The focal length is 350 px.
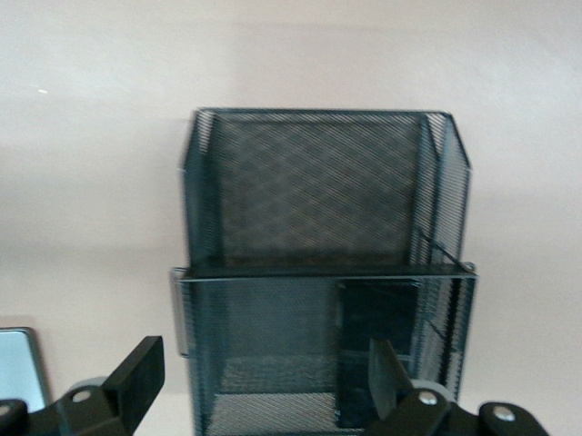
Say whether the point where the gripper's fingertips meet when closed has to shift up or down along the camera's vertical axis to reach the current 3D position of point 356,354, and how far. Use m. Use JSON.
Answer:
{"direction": "down", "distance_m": 0.065}

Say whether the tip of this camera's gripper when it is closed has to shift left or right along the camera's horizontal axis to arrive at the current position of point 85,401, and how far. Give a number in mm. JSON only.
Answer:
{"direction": "left", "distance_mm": 50}

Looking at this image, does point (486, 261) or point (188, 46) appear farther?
point (486, 261)

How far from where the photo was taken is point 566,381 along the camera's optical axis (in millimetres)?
501

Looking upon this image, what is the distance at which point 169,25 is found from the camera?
37.4 centimetres

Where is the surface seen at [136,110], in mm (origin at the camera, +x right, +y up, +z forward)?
(-177, 123, 395)

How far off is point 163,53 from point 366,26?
22.2cm

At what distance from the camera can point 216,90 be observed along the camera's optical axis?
0.392 metres

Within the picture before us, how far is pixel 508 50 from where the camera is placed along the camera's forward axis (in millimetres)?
388

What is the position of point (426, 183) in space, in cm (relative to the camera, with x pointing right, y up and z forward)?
(14.9, 4.0, 39.5)

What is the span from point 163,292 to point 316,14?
0.376 metres

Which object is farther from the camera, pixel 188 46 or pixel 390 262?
pixel 390 262

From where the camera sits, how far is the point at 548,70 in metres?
0.395

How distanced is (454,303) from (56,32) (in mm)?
489

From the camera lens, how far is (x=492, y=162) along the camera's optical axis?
0.420 metres

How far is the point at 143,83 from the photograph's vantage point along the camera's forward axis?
0.388 metres

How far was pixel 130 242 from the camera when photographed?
17.08 inches

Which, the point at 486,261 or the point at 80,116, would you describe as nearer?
the point at 80,116

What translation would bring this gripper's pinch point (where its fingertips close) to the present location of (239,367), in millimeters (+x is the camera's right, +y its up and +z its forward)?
(-60, -137, 301)

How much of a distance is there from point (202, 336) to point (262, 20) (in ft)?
1.098

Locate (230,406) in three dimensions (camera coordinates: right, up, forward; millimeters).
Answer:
(-71, -213, 398)

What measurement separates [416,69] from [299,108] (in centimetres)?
13.8

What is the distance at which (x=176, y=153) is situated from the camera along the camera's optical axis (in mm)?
408

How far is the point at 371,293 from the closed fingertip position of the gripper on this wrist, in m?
0.163

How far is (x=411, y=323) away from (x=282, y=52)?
30.9cm
